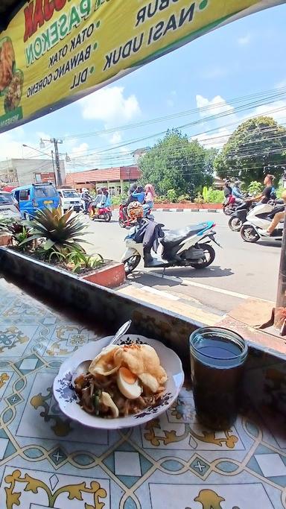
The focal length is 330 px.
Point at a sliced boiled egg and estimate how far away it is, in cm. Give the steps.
Position in the image: (128, 384)
Opposite edges: (120, 368), (135, 399)
Size in the image = sqrt((135 - 120)^2 + (399 - 368)^2) = 34 px
True size: about 5.3 cm
Depth = focal length * true size / size in the image = 330 * 5.3 / 34 = 51.4 cm
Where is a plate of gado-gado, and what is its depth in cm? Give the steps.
Position in the image: (119, 381)
Opposite edges: (53, 393), (182, 370)
Size in the image = sqrt((182 - 53)^2 + (393 - 370)^2) = 131 px
True size: about 20.7 cm
Depth = focal length * true size / size in the image = 330 * 20.7 / 131 = 52.1 cm
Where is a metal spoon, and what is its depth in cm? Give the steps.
Position in the image: (87, 363)
Opposite edges: (71, 379), (131, 321)
Size in the image = sqrt((131 - 71)^2 + (379 - 321)^2) = 83 px
True size: about 14.9 cm
Depth = focal length * true size / size in the image = 330 * 14.9 / 83 = 59.2 cm
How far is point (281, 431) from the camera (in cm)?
50.6
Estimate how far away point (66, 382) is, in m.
0.558
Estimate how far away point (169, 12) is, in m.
0.759
